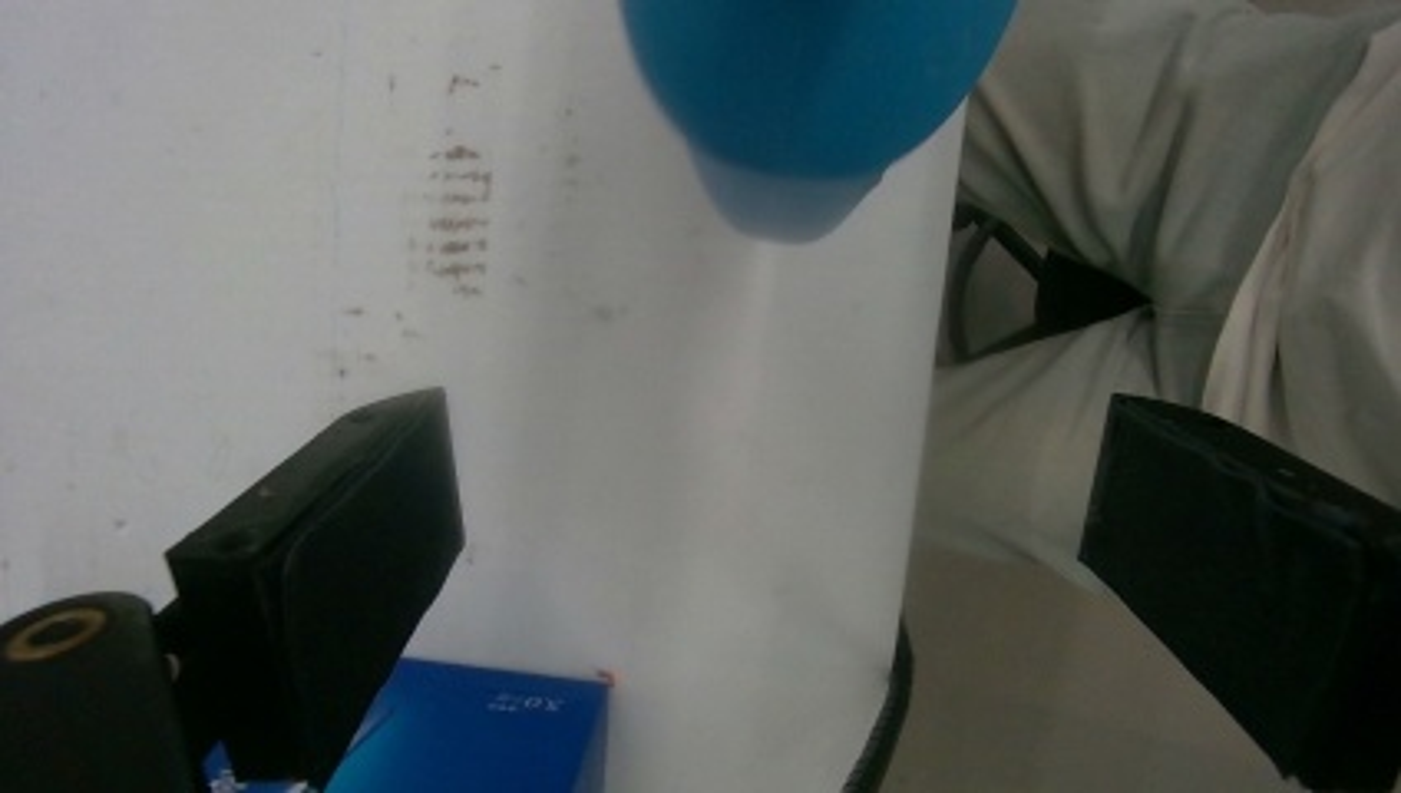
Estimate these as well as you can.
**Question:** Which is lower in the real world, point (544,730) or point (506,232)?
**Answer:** Point (506,232).

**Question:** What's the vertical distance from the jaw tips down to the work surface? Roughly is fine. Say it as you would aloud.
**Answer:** Two hundred forty millimetres.

